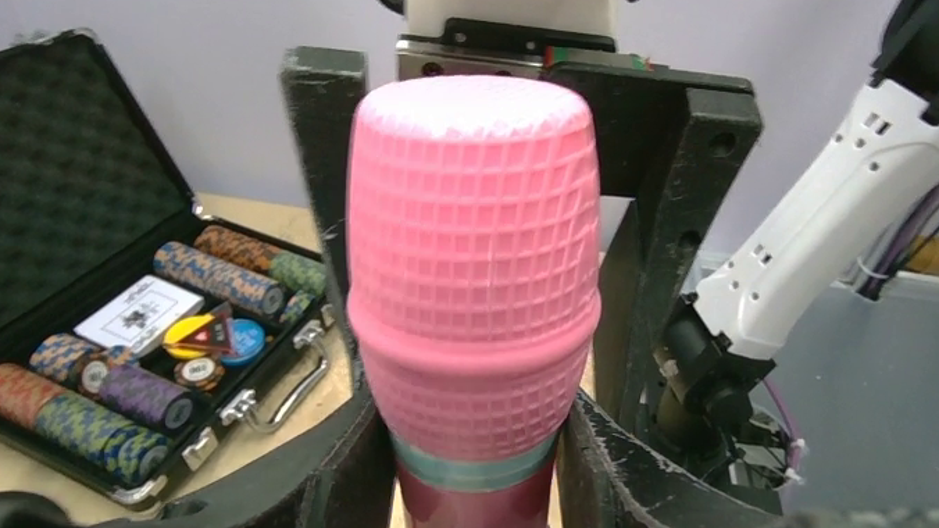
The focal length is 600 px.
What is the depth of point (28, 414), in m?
0.466
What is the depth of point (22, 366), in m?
0.512
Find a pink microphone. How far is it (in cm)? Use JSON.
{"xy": [471, 172], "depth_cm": 7.9}
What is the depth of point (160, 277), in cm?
61.4
